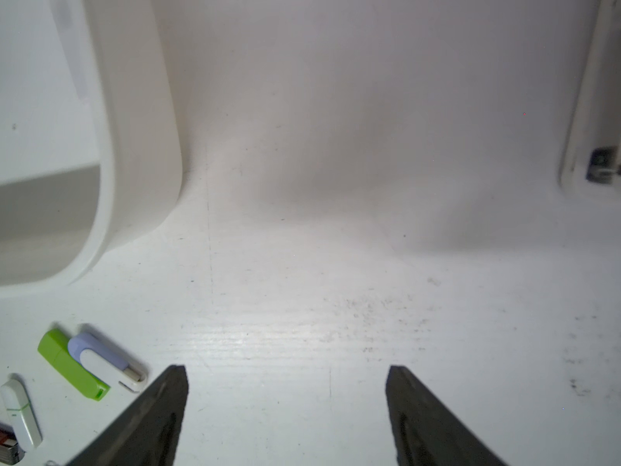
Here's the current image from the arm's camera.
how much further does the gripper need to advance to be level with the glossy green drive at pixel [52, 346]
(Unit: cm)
6.8
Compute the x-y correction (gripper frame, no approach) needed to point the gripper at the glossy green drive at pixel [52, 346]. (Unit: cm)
16.1 left, 6.3 down
